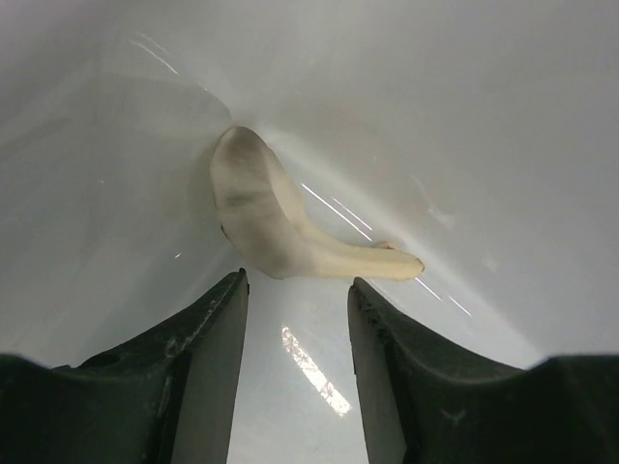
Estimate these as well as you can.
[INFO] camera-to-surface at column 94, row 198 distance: 17 cm
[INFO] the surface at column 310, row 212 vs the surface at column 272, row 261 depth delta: 4 cm
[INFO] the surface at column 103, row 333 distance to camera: 16 cm
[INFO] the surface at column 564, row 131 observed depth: 22 cm
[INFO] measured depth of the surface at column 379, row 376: 9 cm
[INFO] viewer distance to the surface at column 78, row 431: 5 cm
